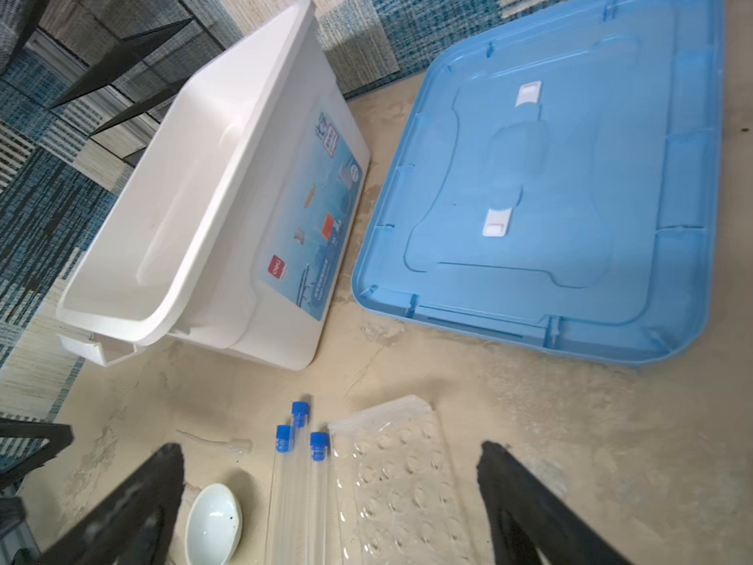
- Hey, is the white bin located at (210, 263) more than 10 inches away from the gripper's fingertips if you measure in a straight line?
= no
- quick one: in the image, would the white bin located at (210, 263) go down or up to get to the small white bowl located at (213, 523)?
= down
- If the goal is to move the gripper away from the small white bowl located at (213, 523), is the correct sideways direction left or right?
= right
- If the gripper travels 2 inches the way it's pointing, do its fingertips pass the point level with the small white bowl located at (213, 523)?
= no
